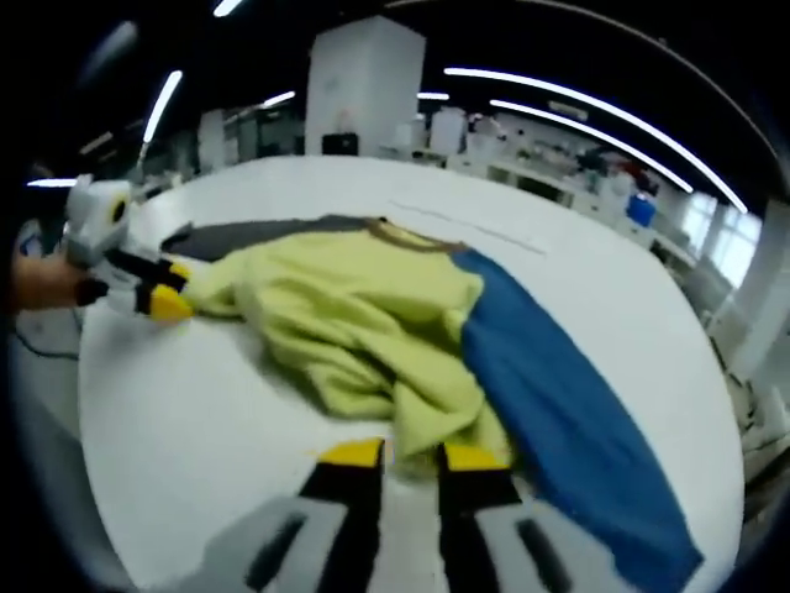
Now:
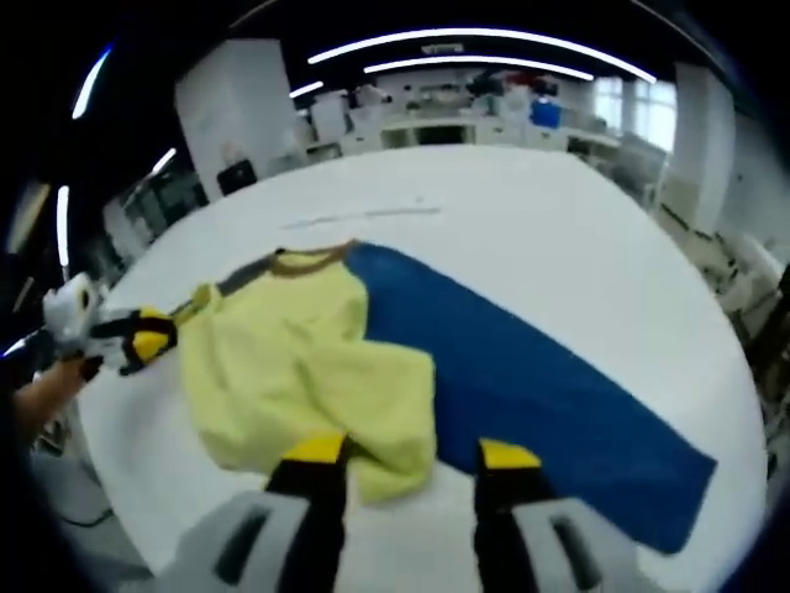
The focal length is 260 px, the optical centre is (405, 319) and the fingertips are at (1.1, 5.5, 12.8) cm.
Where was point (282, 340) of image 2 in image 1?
[367, 293]
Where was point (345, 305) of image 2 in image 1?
[444, 292]
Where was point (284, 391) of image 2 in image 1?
[354, 336]
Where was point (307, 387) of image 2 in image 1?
[379, 342]
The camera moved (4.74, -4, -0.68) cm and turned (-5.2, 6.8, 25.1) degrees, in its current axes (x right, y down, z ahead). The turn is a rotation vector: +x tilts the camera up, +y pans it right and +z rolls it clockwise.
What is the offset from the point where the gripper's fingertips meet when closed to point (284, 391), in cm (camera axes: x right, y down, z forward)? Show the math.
Match in image 1: (354, 336)
Lens distortion: too large to triangulate
Depth ≈ 15.6 cm
Right of the camera ≈ -8.1 cm
Down from the camera ≈ 4.8 cm
Offset = (right, down, depth) - fingertips = (-8.1, 4.8, 15.6) - (1.1, 5.5, 12.8) = (-9.2, -0.7, 2.8) cm
Would the fingertips close on that exact spot? no
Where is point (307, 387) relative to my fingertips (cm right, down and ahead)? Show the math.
Match in image 1: (379, 342)
Lens distortion: too large to triangulate
Depth ≈ 16.1 cm
Right of the camera ≈ -6.5 cm
Down from the camera ≈ 4.5 cm
Offset = (right, down, depth) - fingertips = (-6.5, 4.5, 16.1) - (1.1, 5.5, 12.8) = (-7.6, -1.0, 3.3) cm
Would the fingertips close on that exact spot? no
